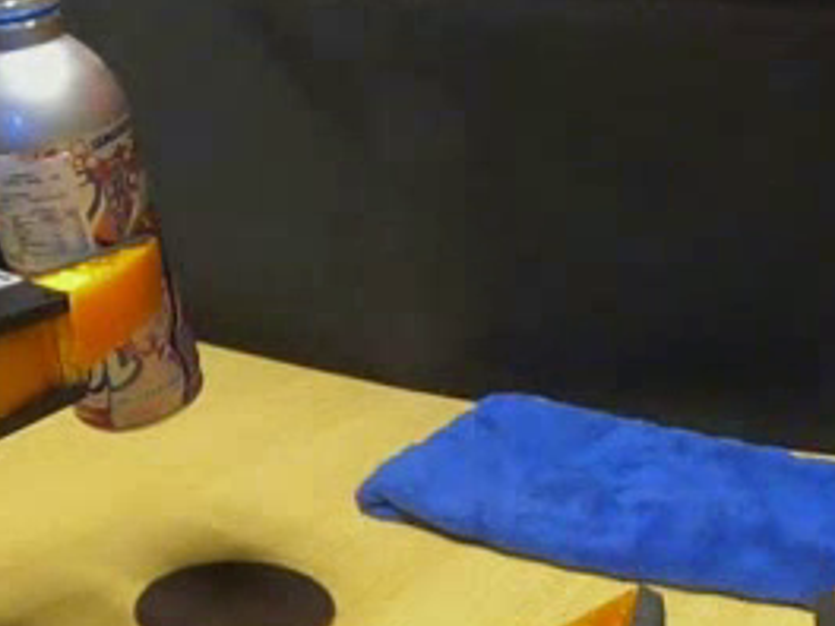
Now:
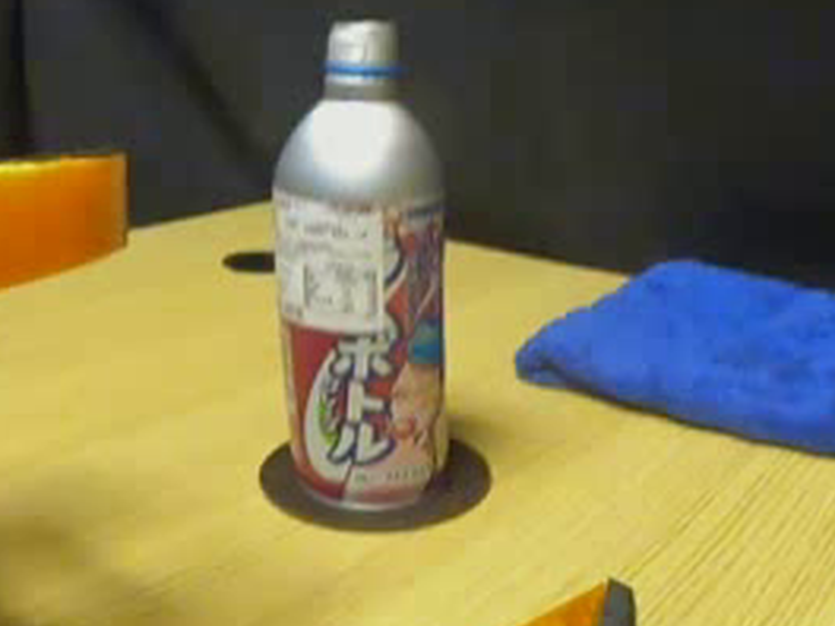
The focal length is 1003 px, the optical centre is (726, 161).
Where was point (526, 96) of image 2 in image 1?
[360, 243]
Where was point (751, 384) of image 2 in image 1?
[566, 516]
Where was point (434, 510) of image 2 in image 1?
out of view
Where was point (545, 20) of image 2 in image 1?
[372, 166]
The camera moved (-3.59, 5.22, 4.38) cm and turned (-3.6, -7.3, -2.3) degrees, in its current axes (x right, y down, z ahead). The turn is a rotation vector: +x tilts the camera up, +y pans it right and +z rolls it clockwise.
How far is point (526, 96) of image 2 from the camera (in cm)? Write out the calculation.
Match in image 1: (360, 243)
Lens distortion: too large to triangulate
Estimated depth ≈ 60.7 cm
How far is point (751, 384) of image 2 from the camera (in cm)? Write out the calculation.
Match in image 1: (566, 516)
Lens distortion: too large to triangulate
Estimated depth ≈ 42.3 cm
